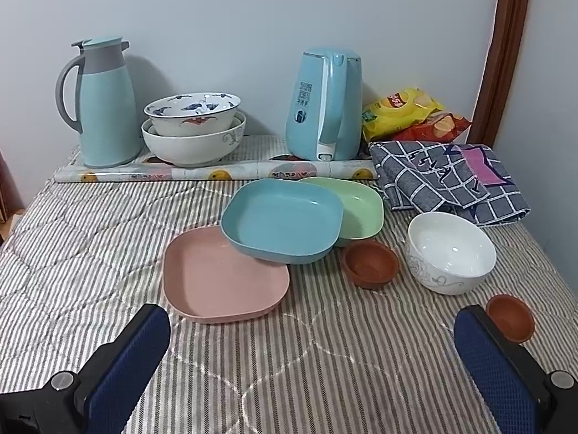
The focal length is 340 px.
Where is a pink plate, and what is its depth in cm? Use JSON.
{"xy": [212, 283], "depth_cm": 38.2}
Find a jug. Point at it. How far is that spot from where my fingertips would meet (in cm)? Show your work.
Where the fingertips would meet: at (312, 300), depth ≈ 13.1 cm
Jug: at (323, 128), depth ≈ 54.1 cm
Forward = object depth − fingertip depth = 54.1 − 13.1 = 41.0 cm
Right of the fingertips ≈ 1.7 cm
Down from the fingertips ≈ -16.8 cm
Total distance = √(forward² + right² + down²) = √(41.0² + 1.7² + (-16.8)²) = 44.3 cm
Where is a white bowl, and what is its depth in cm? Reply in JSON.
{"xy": [452, 256], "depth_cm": 43.6}
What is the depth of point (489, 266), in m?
0.382
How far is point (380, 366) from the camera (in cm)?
31.9
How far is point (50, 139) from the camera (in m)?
0.626
